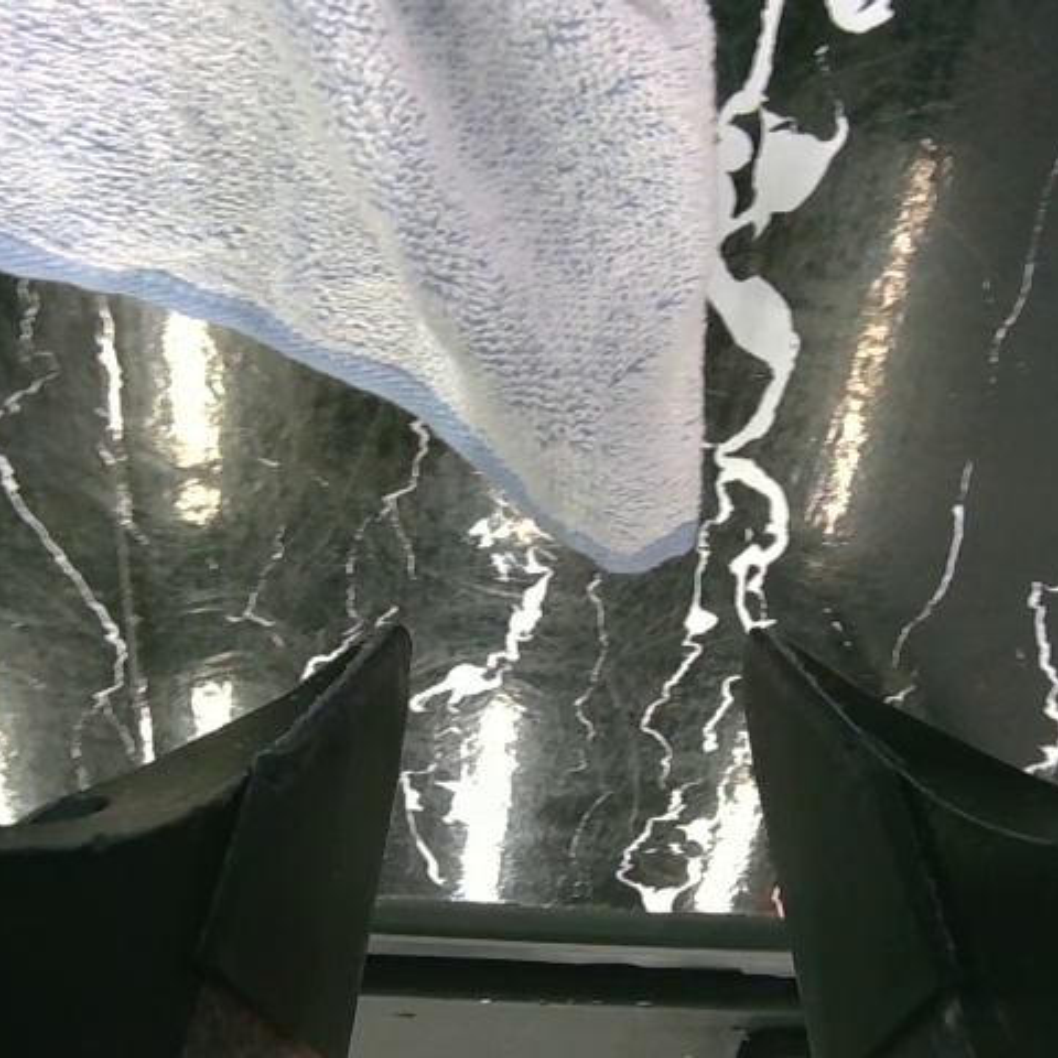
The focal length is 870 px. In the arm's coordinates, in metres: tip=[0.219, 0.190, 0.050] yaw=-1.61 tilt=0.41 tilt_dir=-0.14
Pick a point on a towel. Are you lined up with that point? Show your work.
Towel: pixel (422, 126)
Spot straight below the gripper: (567, 537)
Error right in the image ≈ -0.018 m
Error up in the image ≈ 0.082 m
Image right, in the arm's axes = (cos(yaw), sin(yaw)) = (cos(-1.61), sin(-1.61)) = (-0.039, -0.999)
Image up, in the arm's axes = (-sin(yaw), cos(yaw)) = (0.999, -0.039)
Move = error right × image right + error up × image up = -0.018 × (-0.039, -0.999) + 0.082 × (0.999, -0.039) = (0.083, 0.015) m
Target = tip + move = (0.219, 0.190) + (0.083, 0.015) = (0.302, 0.205) m
Length of the move = √(0.083² + 0.015²) = 0.084 m
Lined up (within 0.02 m)? 0.084 ≥ 0.02, so no
